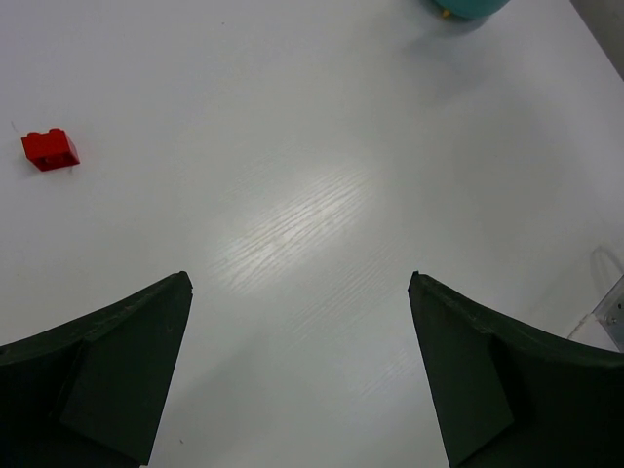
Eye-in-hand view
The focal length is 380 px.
**Question:** For point (370, 439) and the loose red brick at (50, 149), how much farther from the camera is the first? Report lengths in metres.
**Answer:** 0.065

**Question:** does point (440, 423) sit further than 0.05 meters away from the lens
**Answer:** Yes.

**Question:** Does point (275, 273) sit beyond the 0.3 meters mark from the camera?
**Answer:** Yes.

